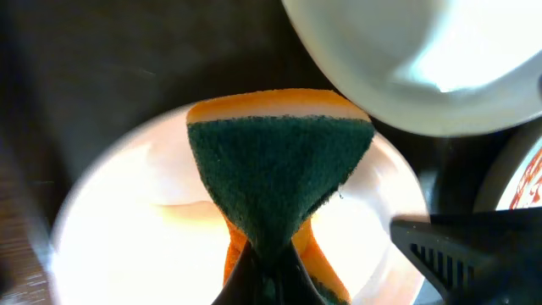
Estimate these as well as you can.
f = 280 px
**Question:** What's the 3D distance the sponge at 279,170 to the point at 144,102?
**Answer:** Going straight from the sponge at 279,170 to the point at 144,102 covers 9.0 cm.

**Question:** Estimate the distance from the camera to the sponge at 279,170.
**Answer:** Relative to the camera, the sponge at 279,170 sits at a depth of 7.3 cm.

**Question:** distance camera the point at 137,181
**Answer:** The estimated depth of the point at 137,181 from the camera is 14.1 cm.

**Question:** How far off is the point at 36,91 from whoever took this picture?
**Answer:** From the viewpoint of this photo, the point at 36,91 is 12.4 cm away.

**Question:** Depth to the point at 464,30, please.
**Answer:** The distance from the camera to the point at 464,30 comes out to 13.6 cm.

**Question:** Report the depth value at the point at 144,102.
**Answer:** From the viewpoint of this photo, the point at 144,102 is 13.1 cm away.

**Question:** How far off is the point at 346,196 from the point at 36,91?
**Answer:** A straight line from the point at 36,91 to the point at 346,196 would be 16.4 cm long.

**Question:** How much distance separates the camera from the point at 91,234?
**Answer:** As far as I can tell, the point at 91,234 is 14.6 cm from the camera.

